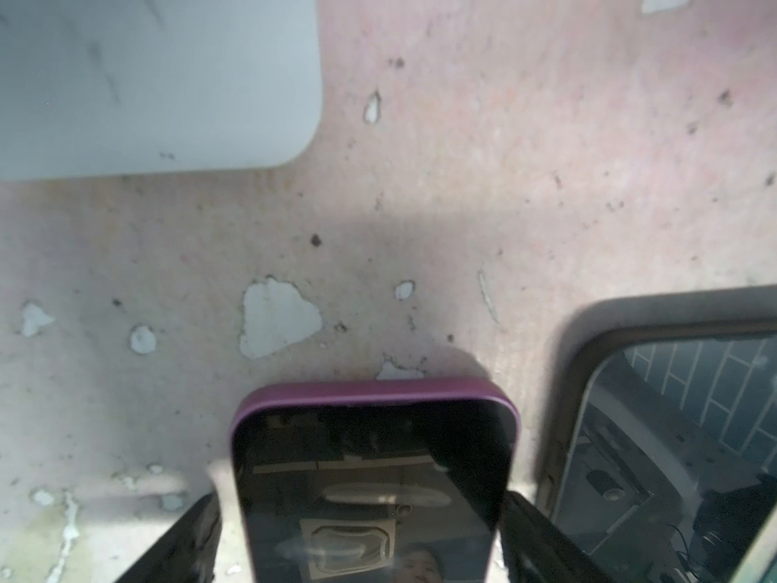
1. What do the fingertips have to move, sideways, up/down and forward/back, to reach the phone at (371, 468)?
right: 0.3cm / up: 1.9cm / back: 0.6cm
